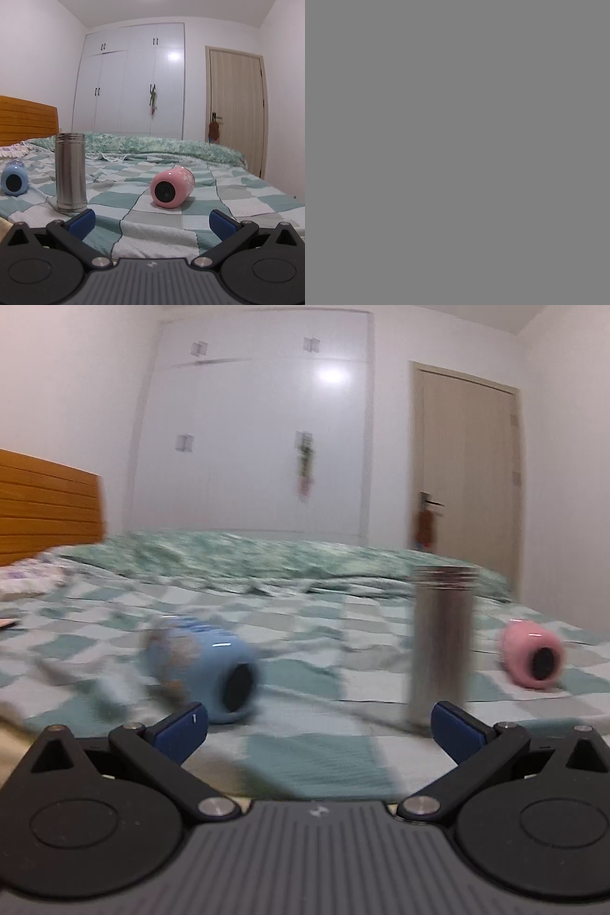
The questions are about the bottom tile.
Q: How far away from the viewer does the surface at (448, 521) sit? Measure in m.
A: Approx. 2.29 meters
Q: How far away from the viewer does the surface at (452, 445) sit? Measure in m.
A: Approx. 2.19 meters
Q: How far away from the viewer does the checked bedspread at (303, 756) sit? Measure in m.
A: Approx. 0.24 meters
Q: How far away from the viewer does the blue cartoon cup at (202, 676) sit? Measure in m.
A: Approx. 0.28 meters
Q: How far away from the viewer does the surface at (471, 365) sit? Measure in m.
A: Approx. 2.06 meters
Q: How far away from the viewer does the surface at (472, 356) sit? Measure in m.
A: Approx. 2.04 meters
Q: Estimate depth: the surface at (214, 493). Measure in m.
A: Approx. 2.32 meters
